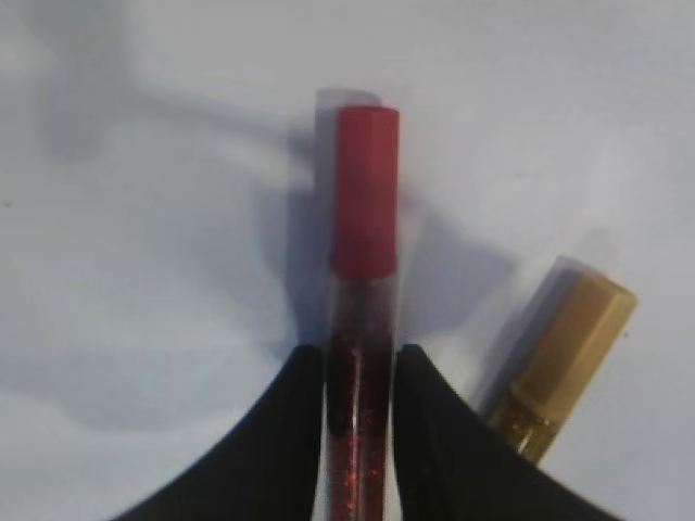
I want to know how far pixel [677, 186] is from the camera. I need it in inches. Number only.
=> 4.4
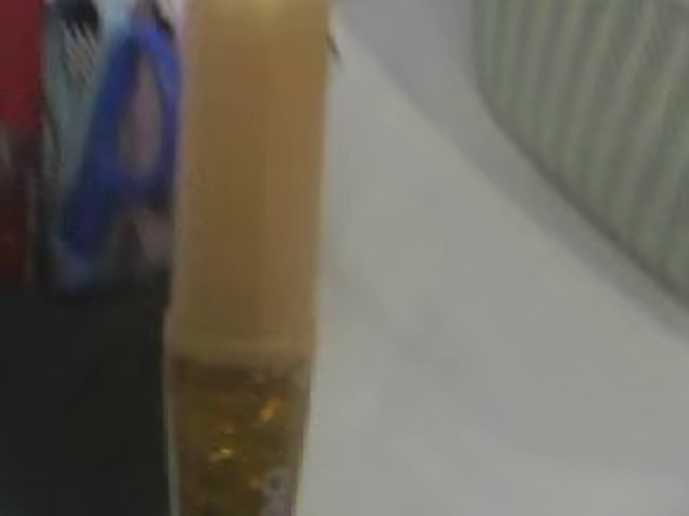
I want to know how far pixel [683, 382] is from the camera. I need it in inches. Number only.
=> 13.4
